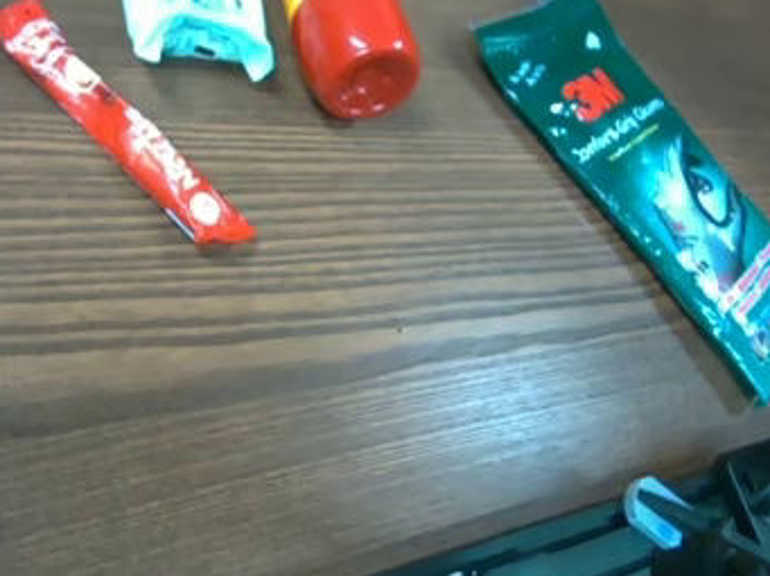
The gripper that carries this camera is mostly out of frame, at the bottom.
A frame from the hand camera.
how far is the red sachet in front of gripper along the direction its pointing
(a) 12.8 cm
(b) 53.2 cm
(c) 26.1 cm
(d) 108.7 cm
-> (c)
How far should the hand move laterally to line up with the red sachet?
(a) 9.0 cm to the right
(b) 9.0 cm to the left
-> (b)
